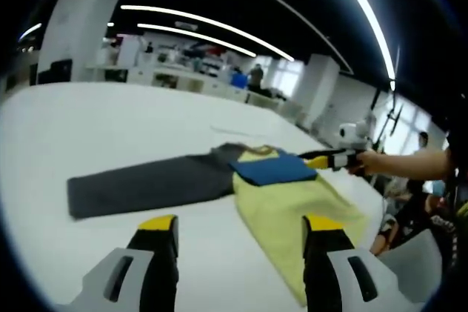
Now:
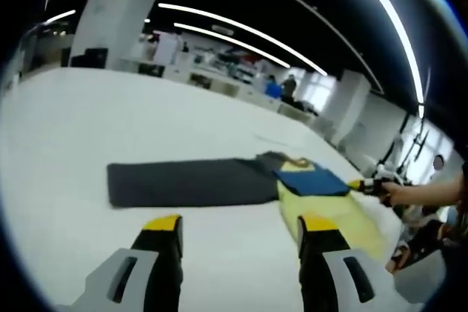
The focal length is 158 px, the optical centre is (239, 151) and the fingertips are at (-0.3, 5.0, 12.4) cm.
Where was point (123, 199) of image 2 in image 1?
[83, 210]
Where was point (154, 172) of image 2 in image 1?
[109, 180]
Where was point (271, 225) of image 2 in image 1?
[228, 220]
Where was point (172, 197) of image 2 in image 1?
[129, 202]
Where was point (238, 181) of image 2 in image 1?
[190, 178]
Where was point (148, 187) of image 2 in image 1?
[104, 195]
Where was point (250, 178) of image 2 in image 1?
[202, 174]
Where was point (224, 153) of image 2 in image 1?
[180, 151]
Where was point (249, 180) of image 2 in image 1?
[202, 176]
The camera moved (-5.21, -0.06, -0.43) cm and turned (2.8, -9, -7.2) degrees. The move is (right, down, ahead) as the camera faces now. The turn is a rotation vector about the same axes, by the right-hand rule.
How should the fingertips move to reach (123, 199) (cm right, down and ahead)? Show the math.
In image 1: (83, 210)
Lens distortion: too large to triangulate
Depth ~ 16.4 cm
Right of the camera ~ -15.7 cm
Down from the camera ~ 6.5 cm
From the fingertips = (right, down, depth) - fingertips = (-15.7, 6.5, 16.4) - (-0.3, 5.0, 12.4) = (-15.4, 1.5, 4.0) cm
Between the fingers? no
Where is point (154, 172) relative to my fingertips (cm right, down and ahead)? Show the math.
In image 1: (109, 180)
Lens distortion: too large to triangulate
Depth ~ 23.5 cm
Right of the camera ~ -14.2 cm
Down from the camera ~ 3.5 cm
From the fingertips = (right, down, depth) - fingertips = (-14.2, 3.5, 23.5) - (-0.3, 5.0, 12.4) = (-13.9, -1.5, 11.1) cm
Between the fingers? no
